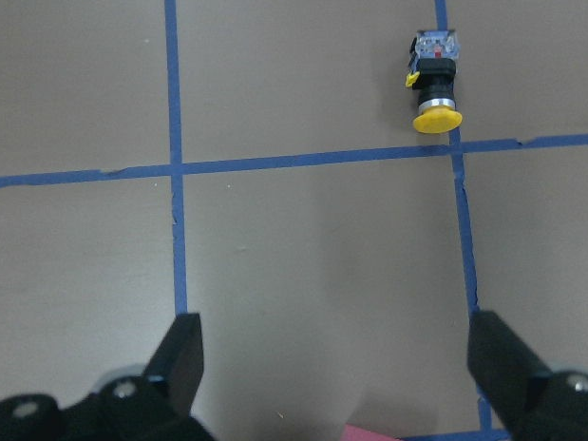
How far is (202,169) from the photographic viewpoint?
37.6 cm

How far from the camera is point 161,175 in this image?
37.5cm

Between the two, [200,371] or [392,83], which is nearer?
[200,371]

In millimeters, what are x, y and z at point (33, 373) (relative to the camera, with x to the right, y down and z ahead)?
(-208, 122, 357)

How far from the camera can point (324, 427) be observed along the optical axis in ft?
1.157

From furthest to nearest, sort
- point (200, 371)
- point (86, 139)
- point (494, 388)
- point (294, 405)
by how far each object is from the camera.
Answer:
point (86, 139)
point (294, 405)
point (200, 371)
point (494, 388)

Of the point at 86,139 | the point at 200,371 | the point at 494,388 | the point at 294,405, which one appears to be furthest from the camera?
the point at 86,139

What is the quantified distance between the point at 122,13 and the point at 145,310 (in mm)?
257

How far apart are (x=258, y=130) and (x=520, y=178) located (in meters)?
0.227

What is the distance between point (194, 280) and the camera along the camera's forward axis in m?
0.366

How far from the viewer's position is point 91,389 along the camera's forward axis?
356 mm

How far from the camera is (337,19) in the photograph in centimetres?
39.2

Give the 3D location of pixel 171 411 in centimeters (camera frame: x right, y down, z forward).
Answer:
(-2.6, 4.1, 9.6)

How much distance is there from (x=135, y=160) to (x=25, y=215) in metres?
0.101

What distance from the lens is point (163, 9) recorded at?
39.1 cm

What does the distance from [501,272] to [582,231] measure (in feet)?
0.263

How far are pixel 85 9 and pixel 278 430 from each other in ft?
1.287

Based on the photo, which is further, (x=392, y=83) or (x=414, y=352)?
(x=392, y=83)

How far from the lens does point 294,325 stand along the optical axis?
14.25 inches

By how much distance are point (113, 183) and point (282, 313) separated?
0.177 meters

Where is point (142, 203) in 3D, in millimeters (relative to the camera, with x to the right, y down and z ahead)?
(-127, -14, 373)

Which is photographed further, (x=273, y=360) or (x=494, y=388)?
(x=273, y=360)

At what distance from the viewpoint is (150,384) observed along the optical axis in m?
0.108
